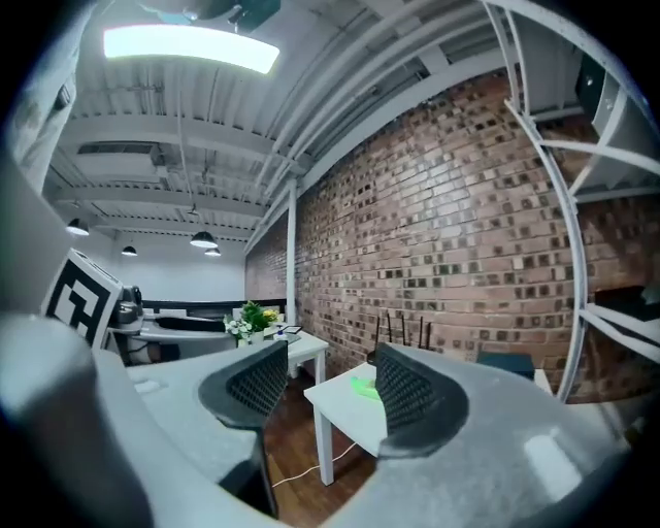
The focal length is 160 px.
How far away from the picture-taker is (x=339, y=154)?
1.334 m

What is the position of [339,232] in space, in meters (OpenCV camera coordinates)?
(0.069, -0.294, 1.303)

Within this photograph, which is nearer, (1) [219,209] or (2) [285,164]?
(2) [285,164]

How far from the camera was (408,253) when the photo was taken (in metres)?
0.817

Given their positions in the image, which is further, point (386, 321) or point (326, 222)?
point (326, 222)

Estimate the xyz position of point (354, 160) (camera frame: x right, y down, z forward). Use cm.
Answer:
(19.3, -91.9, 118.4)

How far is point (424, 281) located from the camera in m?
0.739

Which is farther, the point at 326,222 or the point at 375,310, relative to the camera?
the point at 326,222

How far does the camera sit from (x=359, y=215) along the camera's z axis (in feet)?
3.703

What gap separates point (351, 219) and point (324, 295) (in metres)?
0.725

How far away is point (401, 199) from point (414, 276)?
46.7 cm

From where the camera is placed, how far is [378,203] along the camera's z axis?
99.0cm

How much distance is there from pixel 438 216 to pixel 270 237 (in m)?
2.974

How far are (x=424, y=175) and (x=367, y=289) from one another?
0.784 m

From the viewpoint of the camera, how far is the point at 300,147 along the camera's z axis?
4.536 ft

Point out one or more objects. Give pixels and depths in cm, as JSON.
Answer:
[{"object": "bottle", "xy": [363, 387], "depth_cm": 46.2}]

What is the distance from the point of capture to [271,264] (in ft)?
9.375

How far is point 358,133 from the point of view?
1131mm
